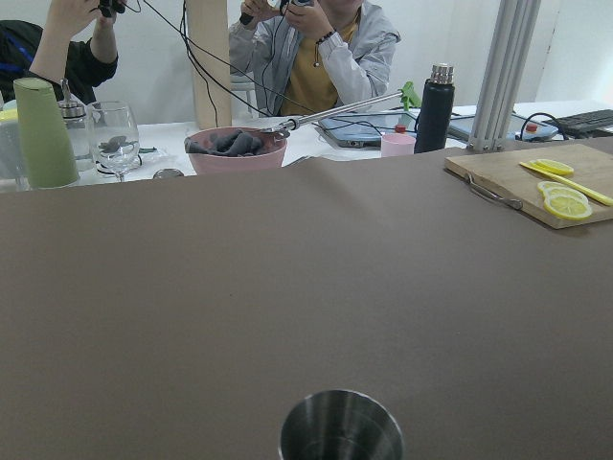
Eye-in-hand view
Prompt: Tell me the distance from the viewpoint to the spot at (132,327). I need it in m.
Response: About 0.38 meters from the camera.

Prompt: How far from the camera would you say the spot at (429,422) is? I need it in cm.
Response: Close to 31 centimeters.

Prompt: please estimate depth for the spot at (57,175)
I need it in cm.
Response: That's 67 centimeters.

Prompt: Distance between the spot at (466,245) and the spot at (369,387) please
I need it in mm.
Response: Approximately 263 millimeters.

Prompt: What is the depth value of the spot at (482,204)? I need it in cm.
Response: Close to 64 centimeters.

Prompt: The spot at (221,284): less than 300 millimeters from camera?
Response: no

